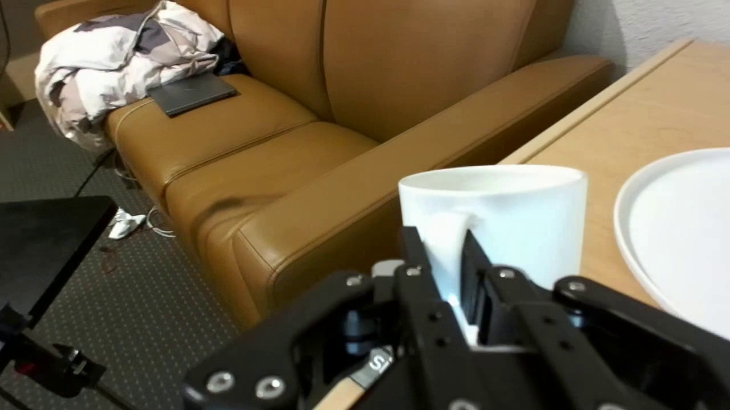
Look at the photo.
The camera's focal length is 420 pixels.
Question: At what distance from the camera does the handle at (447, 242) appear?
Answer: about 15.3 centimetres

Question: Please estimate how far point (276, 357) lies from the handle at (447, 242).
Answer: about 8.2 centimetres

Question: Which one is closer to the lens, point (640, 236) or point (708, 361), in this image?
Answer: point (708, 361)

